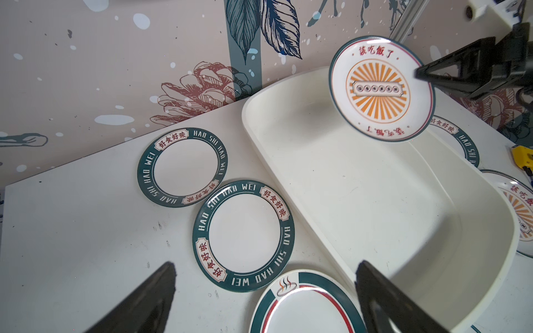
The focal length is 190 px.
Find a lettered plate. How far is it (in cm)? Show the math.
Position in the image: (386, 102)
Edge pixels: (357, 38), (404, 140)
Size in the image = sqrt((404 - 357)^2 + (140 - 38)^2) = 112 px
Physical size: about 17.9 cm
Depth = focal length * physical size / size in the image = 190 * 17.9 / 112 = 30.4 cm
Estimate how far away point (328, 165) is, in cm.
42.8
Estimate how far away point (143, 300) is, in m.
0.070
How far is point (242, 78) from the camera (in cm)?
50.0
